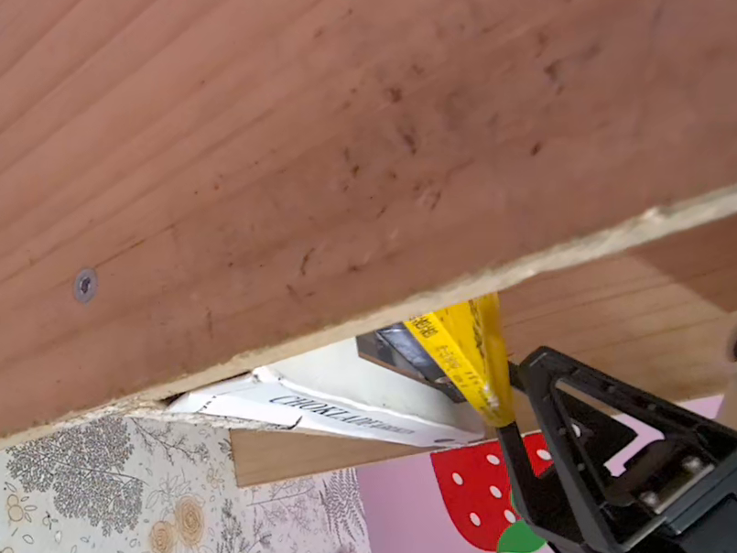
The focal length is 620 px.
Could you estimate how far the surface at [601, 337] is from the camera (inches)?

19.3 in

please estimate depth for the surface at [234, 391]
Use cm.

17.9 cm

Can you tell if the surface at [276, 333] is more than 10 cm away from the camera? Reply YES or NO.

YES

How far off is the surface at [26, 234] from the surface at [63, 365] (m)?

0.049 m

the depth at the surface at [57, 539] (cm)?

35.3 cm

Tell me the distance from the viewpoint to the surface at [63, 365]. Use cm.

16.9 cm

